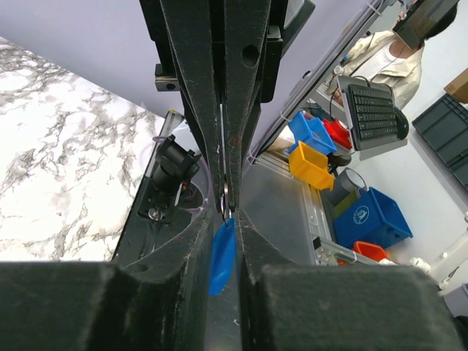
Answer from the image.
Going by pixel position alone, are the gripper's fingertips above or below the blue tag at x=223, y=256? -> Above.
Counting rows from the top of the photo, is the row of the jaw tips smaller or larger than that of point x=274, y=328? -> Smaller.
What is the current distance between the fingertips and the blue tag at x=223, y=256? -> 23mm.
